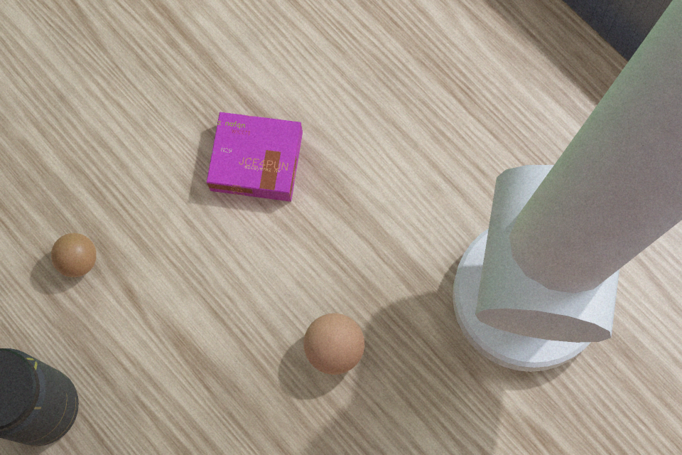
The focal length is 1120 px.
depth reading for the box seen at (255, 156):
109 centimetres
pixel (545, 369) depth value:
105 centimetres
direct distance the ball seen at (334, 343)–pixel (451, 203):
19 centimetres
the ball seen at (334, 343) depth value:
102 centimetres
